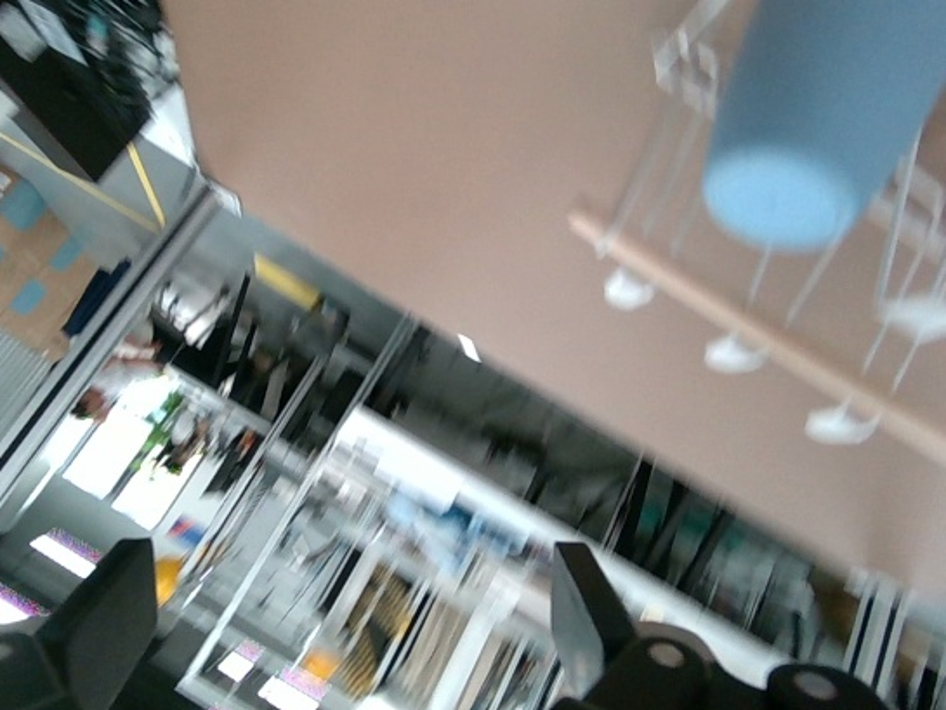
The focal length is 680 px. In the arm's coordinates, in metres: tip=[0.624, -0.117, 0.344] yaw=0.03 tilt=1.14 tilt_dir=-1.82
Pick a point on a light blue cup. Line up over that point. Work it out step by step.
Light blue cup: at (816, 96)
Spot straight below the gripper: above the picture
Offset right in the picture ≈ 0.054 m
Offset up in the picture ≈ -0.001 m
Picture right, in the arm's axes = (cos(yaw), sin(yaw)) = (cos(0.03), sin(0.03)) = (1.000, 0.030)
Picture up, in the arm's axes = (-sin(yaw), cos(yaw)) = (-0.030, 1.000)
Move = offset right × picture right + offset up × picture up = 0.054 × (1.000, 0.030) + (-0.001) × (-0.030, 1.000) = (0.054, 0.001) m
Goal = tip + move = (0.624, -0.117) + (0.054, 0.001) = (0.678, -0.116) m
Distance to move = √(0.054² + 0.001²) = 0.054 m
Lined up before the move (within 0.02 m)? 0.054 ≥ 0.02, so no
